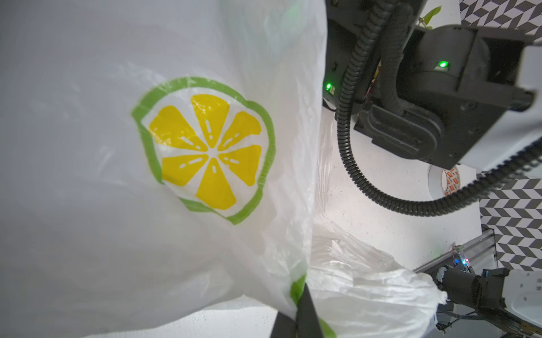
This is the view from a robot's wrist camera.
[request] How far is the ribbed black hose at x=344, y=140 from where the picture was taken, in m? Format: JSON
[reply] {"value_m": 0.146}
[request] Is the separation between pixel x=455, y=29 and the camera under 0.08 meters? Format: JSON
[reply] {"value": false}
